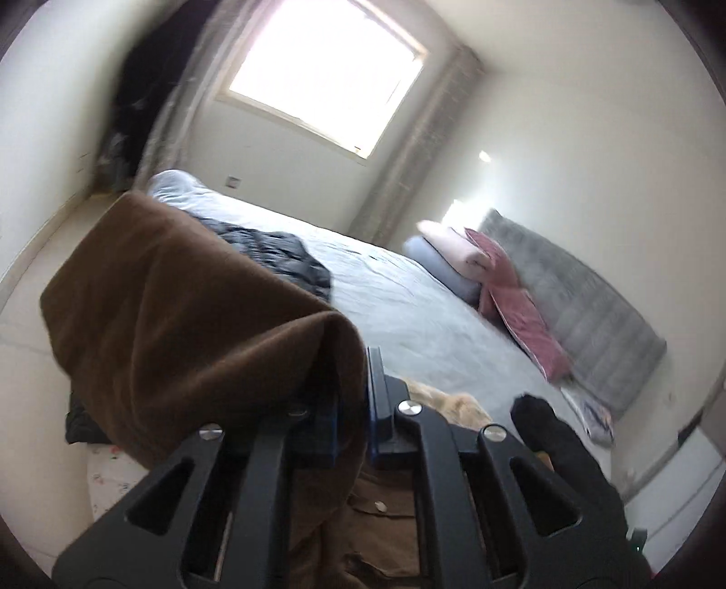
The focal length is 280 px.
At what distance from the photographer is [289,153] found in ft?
7.222

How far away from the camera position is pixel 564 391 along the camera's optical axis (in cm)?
107.8

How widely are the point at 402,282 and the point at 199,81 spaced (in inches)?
71.02

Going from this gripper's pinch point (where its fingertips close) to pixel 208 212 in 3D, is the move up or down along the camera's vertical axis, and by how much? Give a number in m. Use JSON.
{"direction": "up", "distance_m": 0.282}

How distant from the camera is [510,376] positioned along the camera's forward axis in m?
0.958

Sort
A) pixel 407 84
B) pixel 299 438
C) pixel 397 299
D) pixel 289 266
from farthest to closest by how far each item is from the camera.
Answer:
pixel 407 84, pixel 397 299, pixel 289 266, pixel 299 438

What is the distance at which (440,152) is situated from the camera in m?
2.704

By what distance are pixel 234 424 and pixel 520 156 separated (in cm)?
274.4

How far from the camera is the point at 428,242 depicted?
194.0cm

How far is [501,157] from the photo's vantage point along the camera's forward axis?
2142mm

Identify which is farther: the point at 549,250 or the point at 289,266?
the point at 549,250

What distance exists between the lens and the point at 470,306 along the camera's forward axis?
164.6cm

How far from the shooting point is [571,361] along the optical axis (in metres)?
1.416

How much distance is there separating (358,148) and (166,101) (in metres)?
1.874

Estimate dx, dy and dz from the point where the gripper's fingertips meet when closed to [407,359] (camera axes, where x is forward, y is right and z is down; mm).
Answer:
(577, 144, 155)

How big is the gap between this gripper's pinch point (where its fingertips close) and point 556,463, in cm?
75.6

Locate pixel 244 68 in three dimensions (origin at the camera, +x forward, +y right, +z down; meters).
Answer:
(1.616, -0.873, -1.767)

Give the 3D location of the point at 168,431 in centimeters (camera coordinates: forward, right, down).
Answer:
(6.9, -6.1, 4.8)

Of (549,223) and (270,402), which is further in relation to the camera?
(549,223)

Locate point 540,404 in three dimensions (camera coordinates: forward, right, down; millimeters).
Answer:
(672, 587, 369)

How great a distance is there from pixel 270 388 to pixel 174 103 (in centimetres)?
203.1

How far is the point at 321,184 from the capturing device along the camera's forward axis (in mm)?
2523

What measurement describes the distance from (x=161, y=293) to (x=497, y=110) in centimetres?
316.1

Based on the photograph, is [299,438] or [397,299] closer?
[299,438]

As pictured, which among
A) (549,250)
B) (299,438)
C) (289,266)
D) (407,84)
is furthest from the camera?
(407,84)

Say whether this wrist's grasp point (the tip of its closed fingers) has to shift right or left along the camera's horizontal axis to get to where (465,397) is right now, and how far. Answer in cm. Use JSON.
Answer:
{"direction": "right", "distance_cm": 23.9}

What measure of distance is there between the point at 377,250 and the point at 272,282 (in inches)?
62.17
